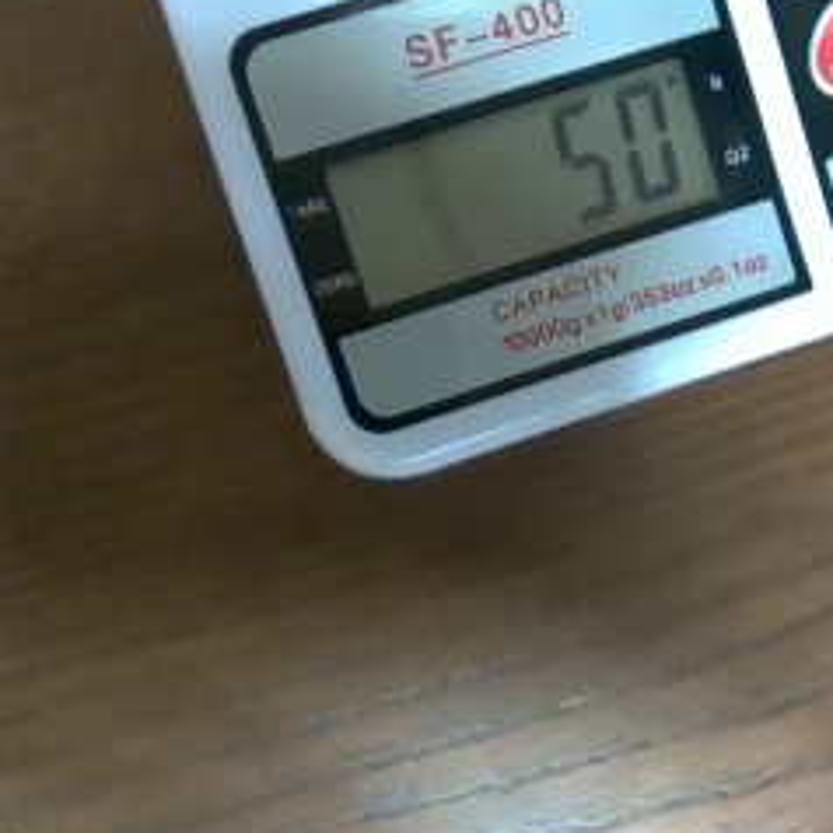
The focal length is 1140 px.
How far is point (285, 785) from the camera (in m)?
0.16
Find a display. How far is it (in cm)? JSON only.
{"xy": [586, 162], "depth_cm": 15.4}
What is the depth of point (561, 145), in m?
0.15
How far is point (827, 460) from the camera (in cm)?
17.5
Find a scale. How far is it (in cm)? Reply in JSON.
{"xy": [638, 120], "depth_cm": 15.4}
